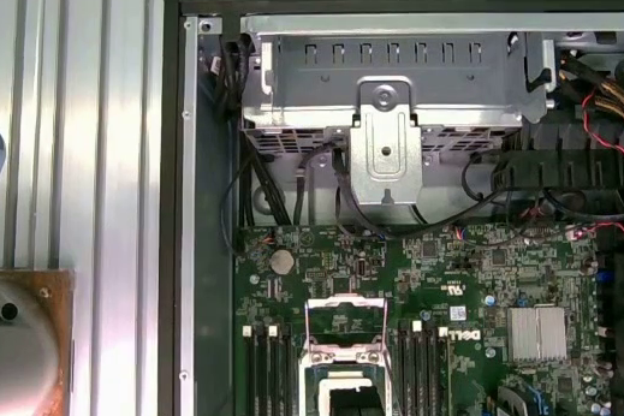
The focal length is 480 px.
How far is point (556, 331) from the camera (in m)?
0.384
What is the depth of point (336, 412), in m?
0.141
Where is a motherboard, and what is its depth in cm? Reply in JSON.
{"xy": [471, 330], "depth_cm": 39.4}
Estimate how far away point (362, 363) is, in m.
0.387
